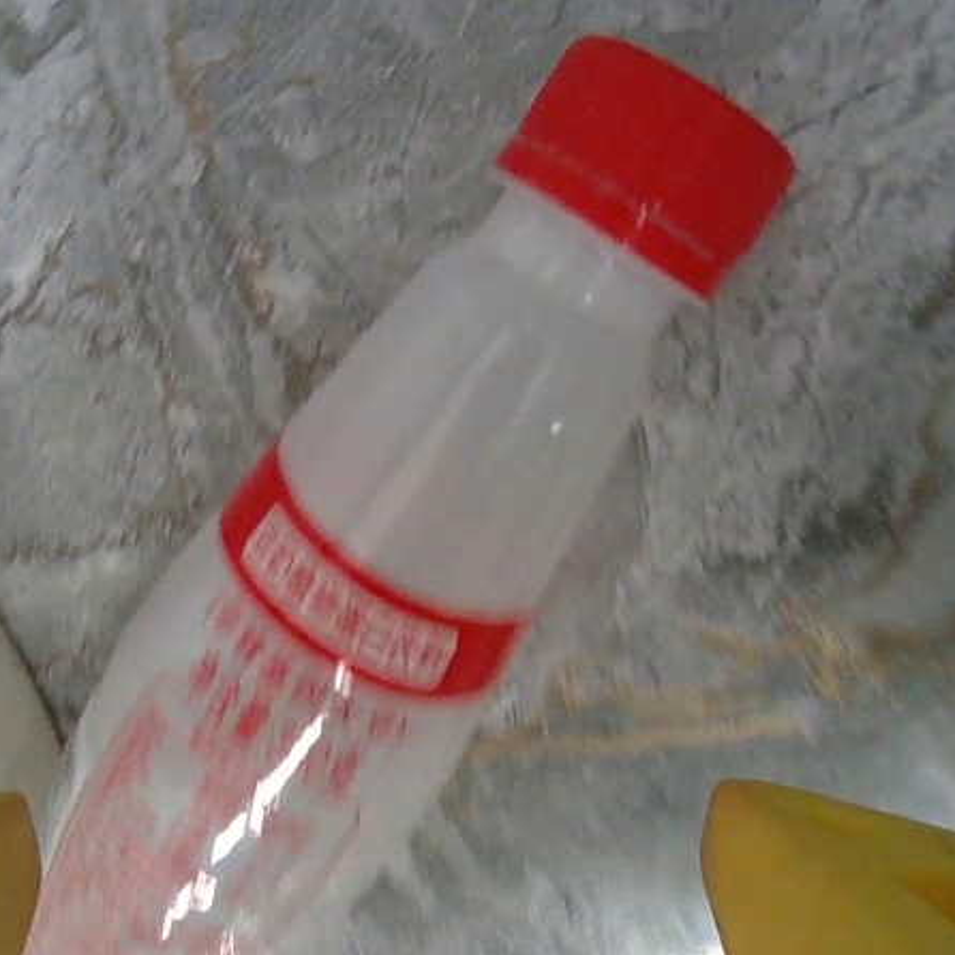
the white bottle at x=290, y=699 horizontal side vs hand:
Left
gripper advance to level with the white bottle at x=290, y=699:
15 millimetres
